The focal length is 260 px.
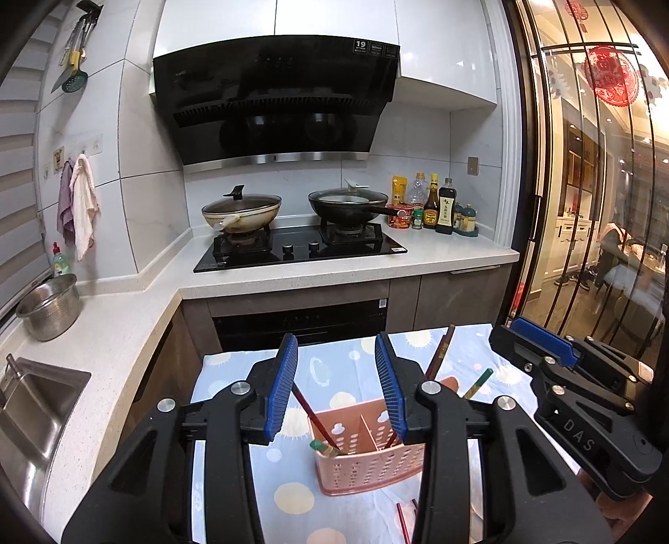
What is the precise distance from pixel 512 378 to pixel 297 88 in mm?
1048

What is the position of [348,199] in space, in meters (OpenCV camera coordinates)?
(0.048, -0.266, 0.922)

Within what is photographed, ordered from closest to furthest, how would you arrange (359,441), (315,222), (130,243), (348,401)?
(359,441) → (348,401) → (130,243) → (315,222)

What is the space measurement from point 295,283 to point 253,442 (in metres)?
0.690

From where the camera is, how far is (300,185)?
119.3 centimetres

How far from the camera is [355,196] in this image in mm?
943

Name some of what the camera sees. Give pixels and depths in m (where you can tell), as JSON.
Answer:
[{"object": "pink basket", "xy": [368, 464], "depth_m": 0.212}, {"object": "dotted cloth", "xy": [292, 498]}]

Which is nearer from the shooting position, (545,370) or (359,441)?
(545,370)

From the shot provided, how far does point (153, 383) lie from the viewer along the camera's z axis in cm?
44.1

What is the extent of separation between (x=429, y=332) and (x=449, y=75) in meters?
0.979

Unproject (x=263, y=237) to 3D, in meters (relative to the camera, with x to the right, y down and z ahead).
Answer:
(-0.292, -0.142, 1.014)

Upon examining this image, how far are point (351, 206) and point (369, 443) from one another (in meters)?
0.777

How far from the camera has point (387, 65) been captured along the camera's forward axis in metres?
0.694

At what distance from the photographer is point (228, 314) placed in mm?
751

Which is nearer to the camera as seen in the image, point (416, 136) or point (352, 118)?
point (352, 118)

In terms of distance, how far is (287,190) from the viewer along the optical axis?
118.7 centimetres

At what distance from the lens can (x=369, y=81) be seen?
0.742m

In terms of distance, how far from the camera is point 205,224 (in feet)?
3.818
